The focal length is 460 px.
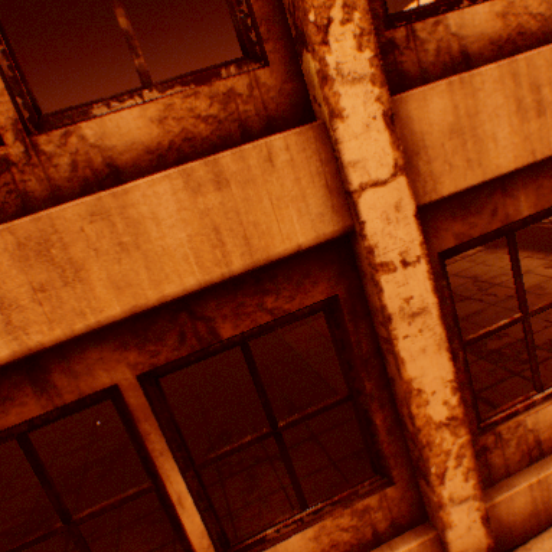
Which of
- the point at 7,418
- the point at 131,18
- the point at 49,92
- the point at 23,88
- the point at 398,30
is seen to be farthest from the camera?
the point at 49,92

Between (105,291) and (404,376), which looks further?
(404,376)

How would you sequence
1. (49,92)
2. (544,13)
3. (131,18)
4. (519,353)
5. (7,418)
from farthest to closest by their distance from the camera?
(49,92) → (131,18) → (519,353) → (544,13) → (7,418)

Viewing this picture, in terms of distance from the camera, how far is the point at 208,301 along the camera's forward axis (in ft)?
9.28

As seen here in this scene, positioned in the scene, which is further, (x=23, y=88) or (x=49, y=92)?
(x=49, y=92)

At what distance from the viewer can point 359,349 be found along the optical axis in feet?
10.3

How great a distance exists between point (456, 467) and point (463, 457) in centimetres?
9

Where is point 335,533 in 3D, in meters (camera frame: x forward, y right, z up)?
(3.33, 0.44, -1.92)

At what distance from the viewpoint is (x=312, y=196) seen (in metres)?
2.77

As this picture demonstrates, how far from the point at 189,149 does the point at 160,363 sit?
1286mm

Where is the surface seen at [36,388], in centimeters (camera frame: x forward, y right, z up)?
(264, -138, -65)

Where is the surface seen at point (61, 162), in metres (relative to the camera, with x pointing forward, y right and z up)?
(2.51, -1.15, 0.60)

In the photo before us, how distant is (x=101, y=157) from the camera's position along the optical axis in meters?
2.55

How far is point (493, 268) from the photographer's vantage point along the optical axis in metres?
8.11

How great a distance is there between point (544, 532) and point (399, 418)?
5.13ft

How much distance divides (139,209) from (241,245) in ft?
1.96

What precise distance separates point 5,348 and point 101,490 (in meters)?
3.69

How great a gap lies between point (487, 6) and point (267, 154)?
1.78 metres

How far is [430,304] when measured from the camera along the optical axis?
3.01 meters

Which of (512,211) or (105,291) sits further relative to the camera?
(512,211)

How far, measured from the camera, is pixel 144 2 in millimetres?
7015

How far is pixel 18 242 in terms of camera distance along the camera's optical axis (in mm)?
2391

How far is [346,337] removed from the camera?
319 centimetres
